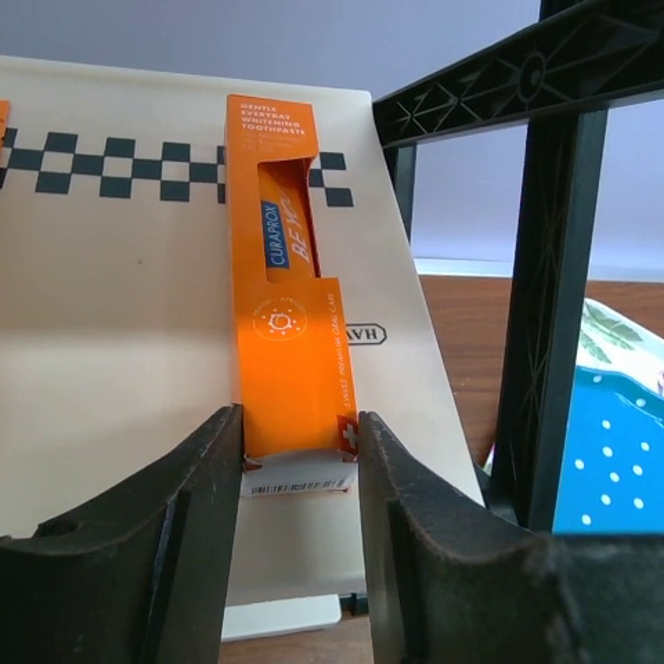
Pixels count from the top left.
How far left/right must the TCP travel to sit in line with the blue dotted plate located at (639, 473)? Right 0.270 meters
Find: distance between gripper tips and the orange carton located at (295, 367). 0.016 meters
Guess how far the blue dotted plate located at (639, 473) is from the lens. 0.450 meters
